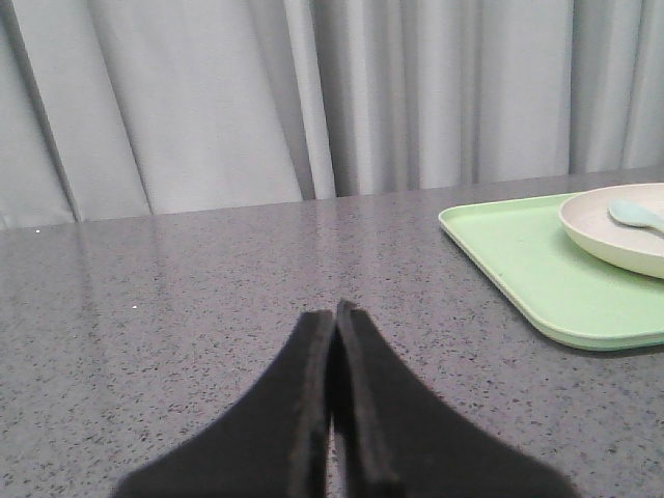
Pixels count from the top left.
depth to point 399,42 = 24.6 in.
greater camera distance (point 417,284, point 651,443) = Point 417,284.
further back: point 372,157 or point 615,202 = Point 372,157.
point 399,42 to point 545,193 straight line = 9.9 in.
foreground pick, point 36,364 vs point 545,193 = Point 36,364.
